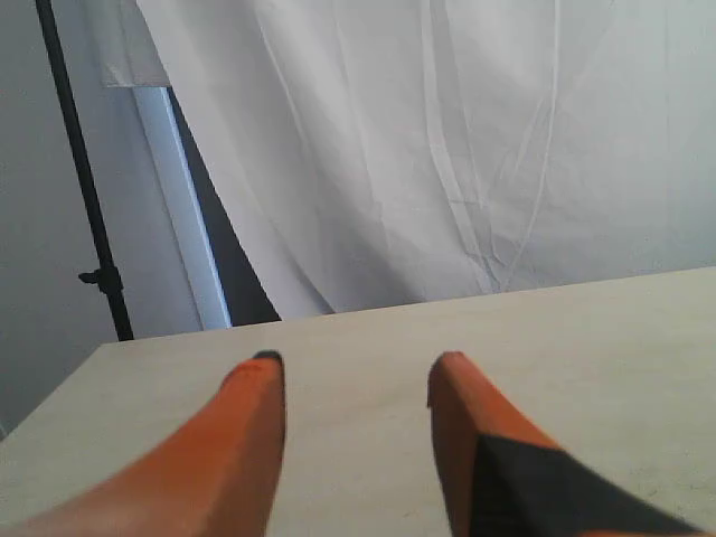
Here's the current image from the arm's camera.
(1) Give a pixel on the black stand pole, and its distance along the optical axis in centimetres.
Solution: (84, 191), 76.2 centimetres
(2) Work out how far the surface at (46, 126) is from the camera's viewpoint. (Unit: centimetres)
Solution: 85.1 centimetres
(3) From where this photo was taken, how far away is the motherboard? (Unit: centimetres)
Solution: I don't see the motherboard anywhere in the frame.
